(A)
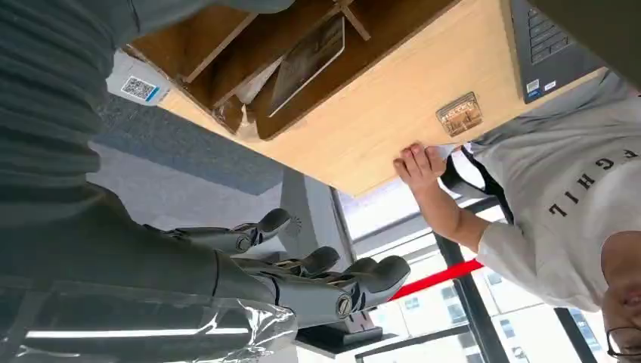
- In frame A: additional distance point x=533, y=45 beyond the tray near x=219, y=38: 207 millimeters
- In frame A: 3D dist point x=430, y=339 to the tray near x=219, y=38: 3824 millimeters
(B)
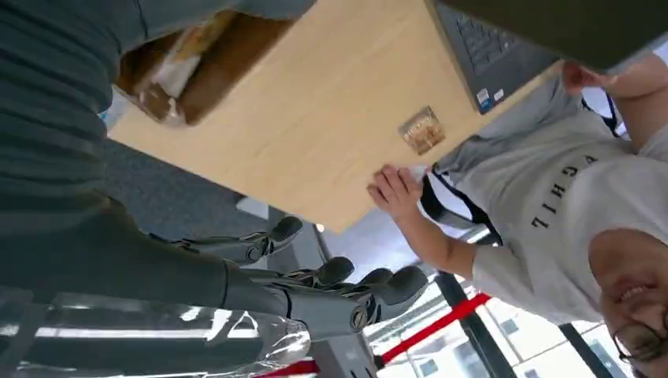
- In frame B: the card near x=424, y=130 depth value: 540 millimeters
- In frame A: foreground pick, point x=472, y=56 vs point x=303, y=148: point x=472, y=56
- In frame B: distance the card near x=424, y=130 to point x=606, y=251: 428 millimeters
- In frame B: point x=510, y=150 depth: 848 millimeters
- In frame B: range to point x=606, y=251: 628 millimeters
